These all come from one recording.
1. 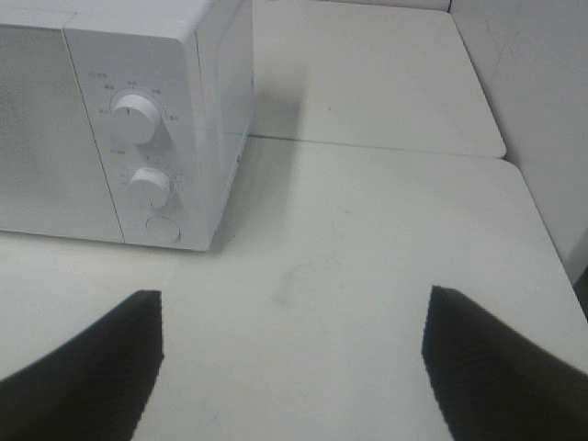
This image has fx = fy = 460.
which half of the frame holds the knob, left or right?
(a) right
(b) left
(b)
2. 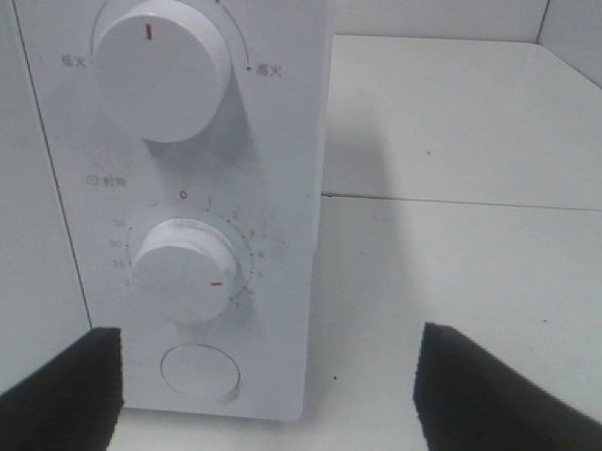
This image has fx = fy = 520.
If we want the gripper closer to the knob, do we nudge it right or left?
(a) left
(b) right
(a)
